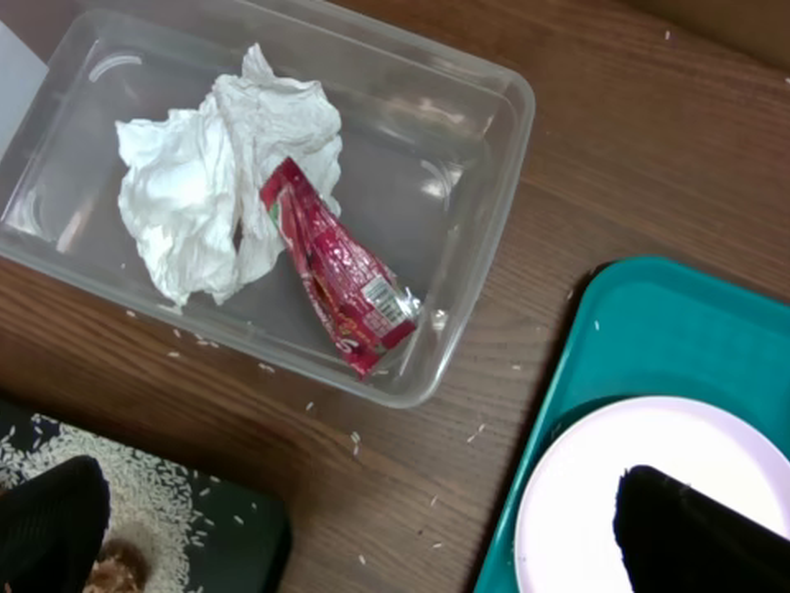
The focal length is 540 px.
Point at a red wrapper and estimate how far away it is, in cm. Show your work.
Pixel: (364, 307)
Edges: (265, 183), (392, 346)
Apparent size = sqrt((392 - 265)^2 + (346 - 183)^2) = 207 px
Actual size: about 13.0 cm
Distance = focal length * actual size / apparent size = 540 * 13.0 / 207 = 33.9 cm
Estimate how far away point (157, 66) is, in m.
0.39
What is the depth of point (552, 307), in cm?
36.7
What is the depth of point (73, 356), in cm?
35.9
